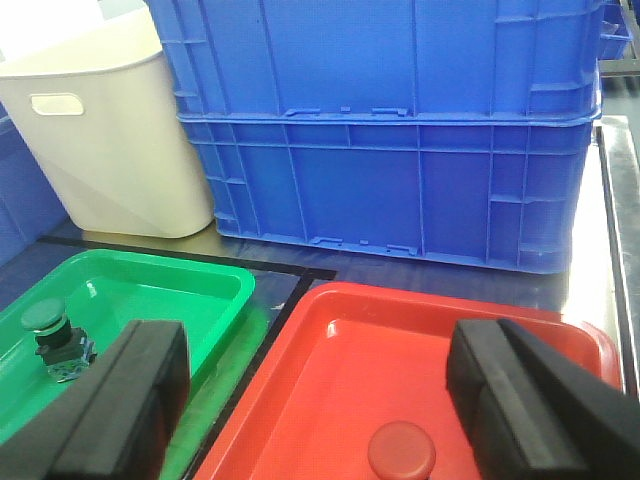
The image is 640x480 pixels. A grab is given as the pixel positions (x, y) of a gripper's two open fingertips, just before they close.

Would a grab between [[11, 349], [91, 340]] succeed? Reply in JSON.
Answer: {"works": true}

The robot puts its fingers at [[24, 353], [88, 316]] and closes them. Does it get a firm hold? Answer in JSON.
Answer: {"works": true}

